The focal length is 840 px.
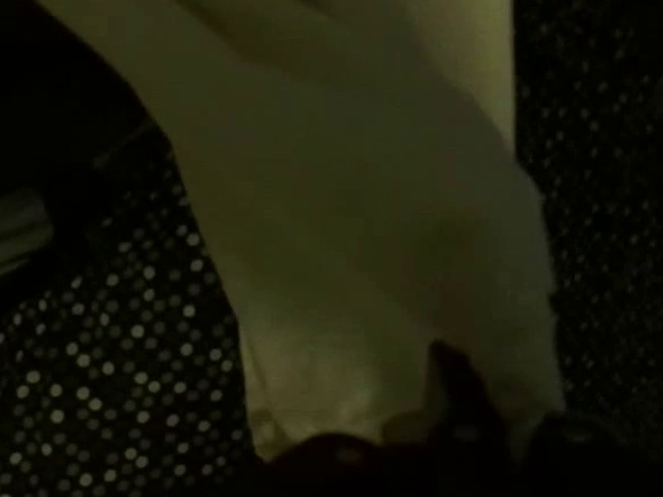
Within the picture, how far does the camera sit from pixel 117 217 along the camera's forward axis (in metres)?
0.310

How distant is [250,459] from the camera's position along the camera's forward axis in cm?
32.2

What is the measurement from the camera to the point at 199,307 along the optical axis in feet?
0.978

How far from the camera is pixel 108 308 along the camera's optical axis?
0.297 m

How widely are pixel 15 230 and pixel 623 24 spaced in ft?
1.090

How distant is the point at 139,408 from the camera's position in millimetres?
302

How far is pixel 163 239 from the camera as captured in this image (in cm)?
29.8

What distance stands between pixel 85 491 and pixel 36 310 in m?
0.070

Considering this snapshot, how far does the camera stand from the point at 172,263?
0.973ft

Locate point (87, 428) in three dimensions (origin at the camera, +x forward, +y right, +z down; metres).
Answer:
(0.300, -0.089, 0.066)

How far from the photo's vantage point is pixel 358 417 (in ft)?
0.571

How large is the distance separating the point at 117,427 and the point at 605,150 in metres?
0.294

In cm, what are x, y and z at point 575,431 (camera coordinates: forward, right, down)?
(12.6, 3.7, 2.8)

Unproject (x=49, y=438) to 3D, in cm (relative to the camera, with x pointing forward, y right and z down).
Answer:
(29.9, -10.2, 6.9)

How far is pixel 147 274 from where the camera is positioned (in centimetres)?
29.7
